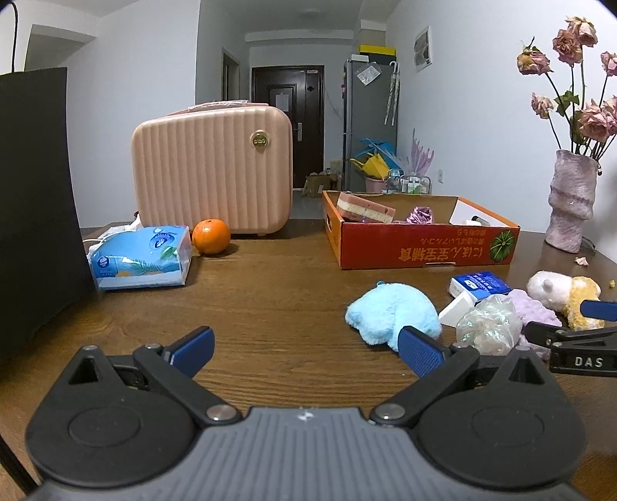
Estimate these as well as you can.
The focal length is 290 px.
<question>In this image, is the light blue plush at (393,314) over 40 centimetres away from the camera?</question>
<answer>no</answer>
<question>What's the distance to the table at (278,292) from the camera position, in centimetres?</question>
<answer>35.5 centimetres</answer>
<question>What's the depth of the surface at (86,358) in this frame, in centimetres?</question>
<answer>7.3 centimetres</answer>
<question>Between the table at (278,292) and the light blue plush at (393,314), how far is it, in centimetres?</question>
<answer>15.2 centimetres</answer>
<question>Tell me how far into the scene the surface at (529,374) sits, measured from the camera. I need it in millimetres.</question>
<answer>72 millimetres</answer>
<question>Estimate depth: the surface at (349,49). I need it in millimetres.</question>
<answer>3734 millimetres</answer>
